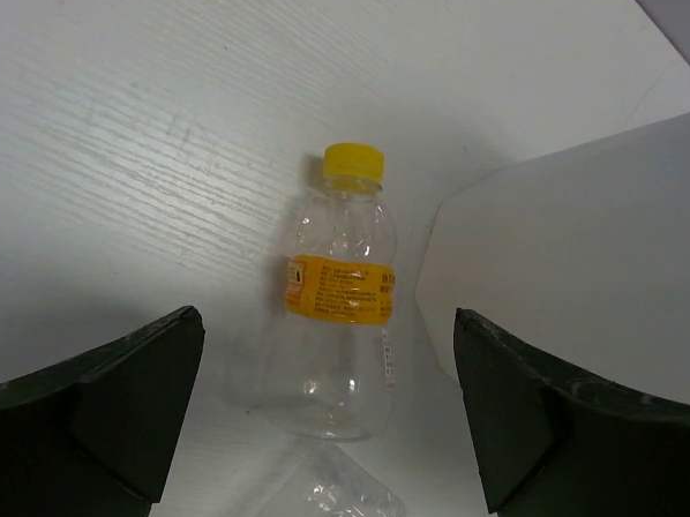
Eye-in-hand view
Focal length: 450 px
How much distance separates the camera from the spot at pixel <350, 134>, in m?

0.264 metres

From the camera, how far is the spot at pixel <30, 231>, in m?

0.195 metres

Is the spot at pixel <563, 495> farther from the camera than the spot at pixel <36, 352>, or is it the other way around?

the spot at pixel <36, 352>

How far apart are the spot at pixel <182, 259> and the spot at pixel <664, 199> in real space, point to point, in m?

0.205 metres

